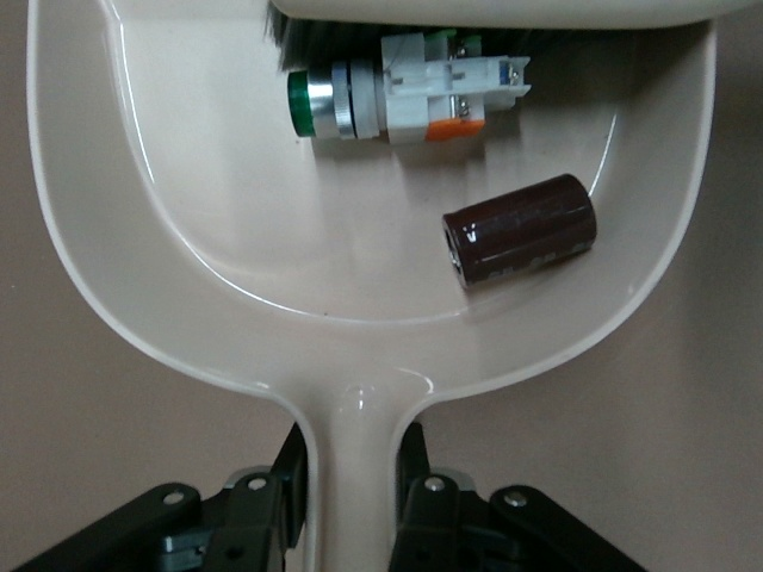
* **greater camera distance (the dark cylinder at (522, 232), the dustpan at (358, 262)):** the dustpan
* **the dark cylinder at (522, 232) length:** 6 cm
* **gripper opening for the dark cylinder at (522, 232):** 3 cm
